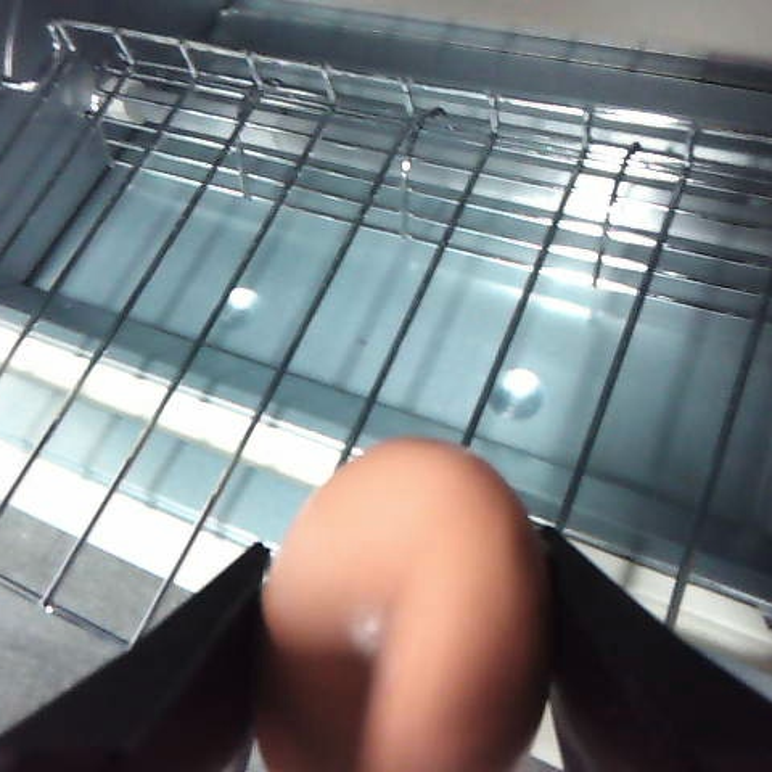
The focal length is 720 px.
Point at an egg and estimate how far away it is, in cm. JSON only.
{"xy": [406, 594], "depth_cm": 8.9}
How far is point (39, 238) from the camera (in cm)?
26.4
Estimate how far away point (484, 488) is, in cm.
10.2
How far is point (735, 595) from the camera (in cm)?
16.5
